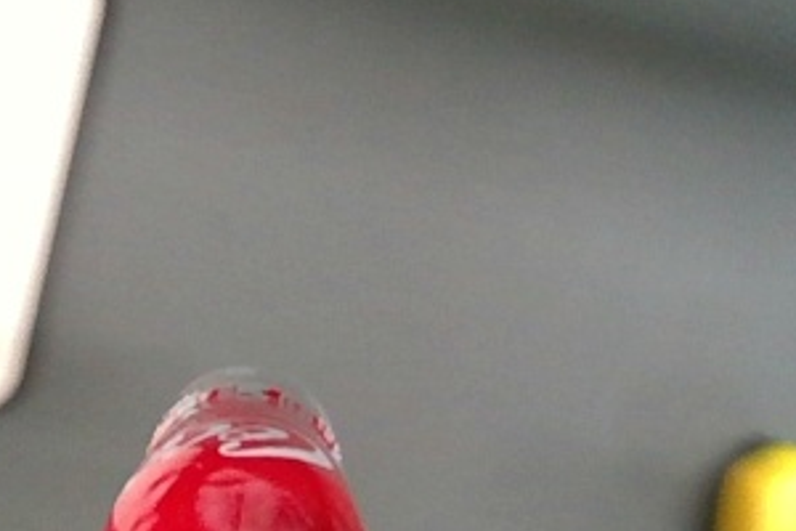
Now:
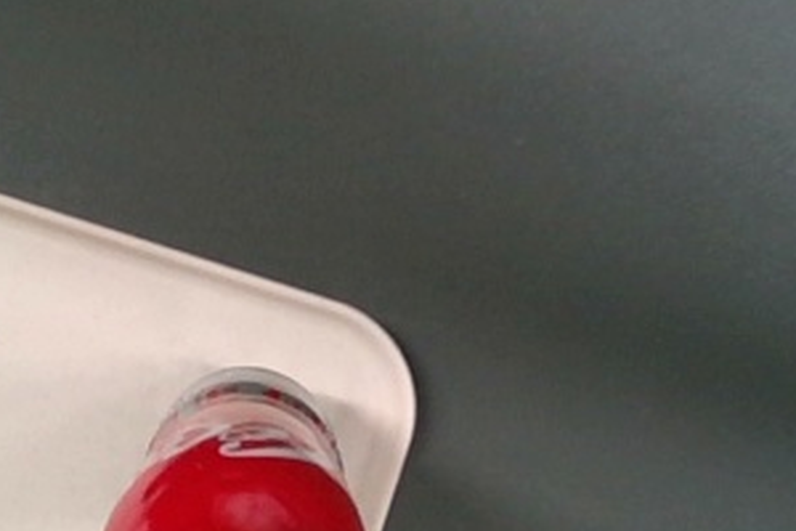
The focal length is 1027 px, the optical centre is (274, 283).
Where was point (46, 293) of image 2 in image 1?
out of view
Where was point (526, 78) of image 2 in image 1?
out of view
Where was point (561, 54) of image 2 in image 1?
out of view
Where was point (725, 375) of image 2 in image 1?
out of view
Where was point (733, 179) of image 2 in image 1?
out of view
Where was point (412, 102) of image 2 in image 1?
out of view
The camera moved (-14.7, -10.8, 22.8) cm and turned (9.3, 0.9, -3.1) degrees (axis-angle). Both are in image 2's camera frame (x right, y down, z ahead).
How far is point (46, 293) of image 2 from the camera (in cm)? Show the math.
In image 1: out of view, so can't triangulate
Estimated depth ≈ 32.5 cm
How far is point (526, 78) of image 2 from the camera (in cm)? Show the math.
In image 1: out of view, so can't triangulate
Estimated depth ≈ 32.5 cm
